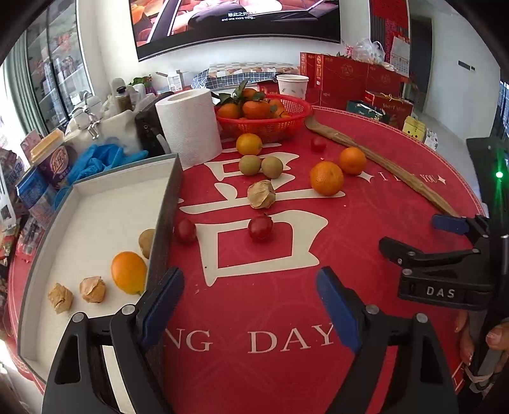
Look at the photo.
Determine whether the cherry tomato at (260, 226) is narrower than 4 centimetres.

Yes

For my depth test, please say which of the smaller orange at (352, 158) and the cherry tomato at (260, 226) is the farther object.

The smaller orange

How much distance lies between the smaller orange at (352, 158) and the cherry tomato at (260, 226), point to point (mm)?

148 millimetres

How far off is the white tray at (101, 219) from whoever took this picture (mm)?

209 millimetres

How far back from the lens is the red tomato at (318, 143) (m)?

0.257 metres

